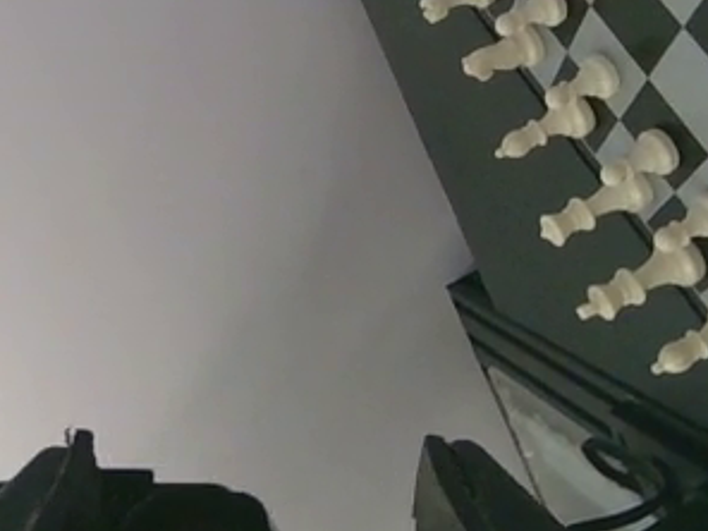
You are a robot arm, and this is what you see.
[INFO] pixel (204, 448) camera depth: 69.8 centimeters
[INFO] pixel (625, 379) depth from viewpoint: 49.9 centimeters
[INFO] further back: pixel (706, 156) or pixel (56, 185): pixel (56, 185)
[INFO] spatial distance pixel (257, 139) to pixel (625, 379): 29.4 centimeters
[INFO] line length pixel (706, 156) to pixel (204, 448): 47.8 centimeters
